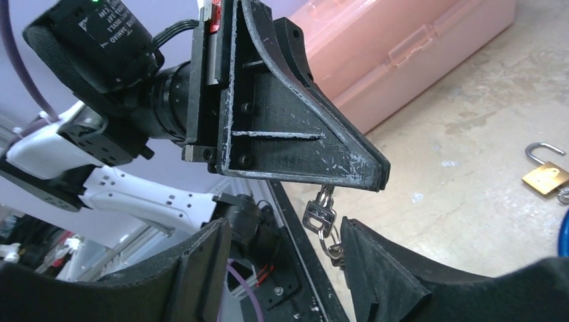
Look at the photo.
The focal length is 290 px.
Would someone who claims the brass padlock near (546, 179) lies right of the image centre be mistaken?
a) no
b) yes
a) no
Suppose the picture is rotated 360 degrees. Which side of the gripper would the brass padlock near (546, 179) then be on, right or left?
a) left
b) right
b) right
